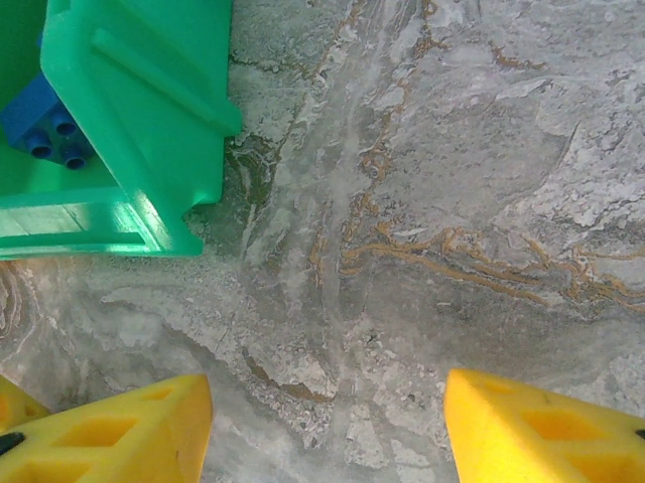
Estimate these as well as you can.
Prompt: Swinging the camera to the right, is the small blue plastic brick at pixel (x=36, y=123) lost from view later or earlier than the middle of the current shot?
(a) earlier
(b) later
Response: a

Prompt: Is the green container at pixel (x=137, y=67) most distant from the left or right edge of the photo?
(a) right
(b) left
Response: a

